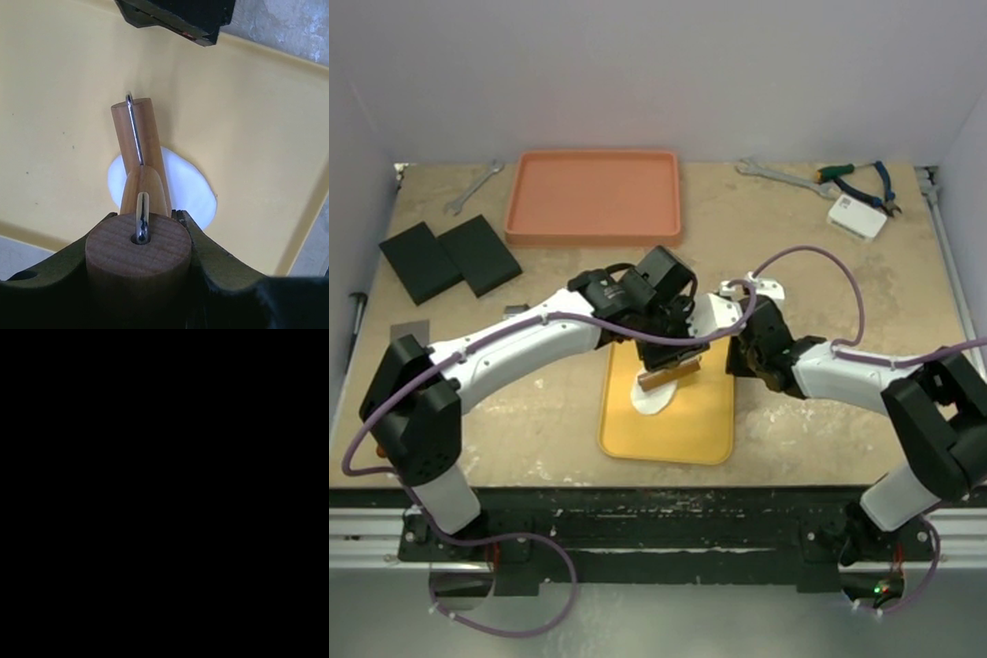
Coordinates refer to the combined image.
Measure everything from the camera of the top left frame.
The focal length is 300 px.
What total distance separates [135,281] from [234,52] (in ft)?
0.661

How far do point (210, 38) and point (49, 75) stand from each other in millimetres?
148

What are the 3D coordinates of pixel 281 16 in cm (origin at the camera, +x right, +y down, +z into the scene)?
(8.9, -11.1, 22.1)

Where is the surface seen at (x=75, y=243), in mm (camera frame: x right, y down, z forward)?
(-31, 28, 102)

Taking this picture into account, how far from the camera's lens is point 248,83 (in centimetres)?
23.4

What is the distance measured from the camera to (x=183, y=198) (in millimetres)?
253

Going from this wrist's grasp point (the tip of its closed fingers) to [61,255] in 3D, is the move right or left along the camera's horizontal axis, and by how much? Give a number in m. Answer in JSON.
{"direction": "left", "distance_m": 0.024}

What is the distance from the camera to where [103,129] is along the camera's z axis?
250 mm

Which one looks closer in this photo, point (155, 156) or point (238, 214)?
point (155, 156)

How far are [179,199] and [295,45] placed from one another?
153 millimetres

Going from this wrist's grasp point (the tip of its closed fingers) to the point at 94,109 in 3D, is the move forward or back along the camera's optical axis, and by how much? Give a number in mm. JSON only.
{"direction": "forward", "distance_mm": 98}

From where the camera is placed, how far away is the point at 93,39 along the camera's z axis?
0.232 metres

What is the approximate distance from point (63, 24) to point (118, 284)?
0.219 meters

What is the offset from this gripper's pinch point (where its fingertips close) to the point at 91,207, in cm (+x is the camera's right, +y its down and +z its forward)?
(-5.9, 1.4, 12.1)

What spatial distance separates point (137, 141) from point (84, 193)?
0.094 metres

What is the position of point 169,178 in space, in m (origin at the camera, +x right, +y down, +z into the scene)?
(0.004, 0.012, 0.248)

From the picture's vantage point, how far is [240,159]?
250 millimetres

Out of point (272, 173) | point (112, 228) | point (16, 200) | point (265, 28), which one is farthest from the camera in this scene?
point (16, 200)

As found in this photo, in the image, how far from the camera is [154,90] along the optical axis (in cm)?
23.9

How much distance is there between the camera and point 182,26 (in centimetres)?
14.2

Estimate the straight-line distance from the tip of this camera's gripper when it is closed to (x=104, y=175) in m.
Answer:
0.122

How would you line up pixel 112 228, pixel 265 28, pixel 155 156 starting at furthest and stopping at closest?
pixel 265 28, pixel 155 156, pixel 112 228

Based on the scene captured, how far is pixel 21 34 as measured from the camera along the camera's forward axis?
23.4 cm

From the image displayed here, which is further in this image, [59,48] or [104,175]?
[104,175]

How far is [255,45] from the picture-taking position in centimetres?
22.4

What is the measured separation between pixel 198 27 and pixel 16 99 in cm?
17.9

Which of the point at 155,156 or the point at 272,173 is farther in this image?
the point at 272,173
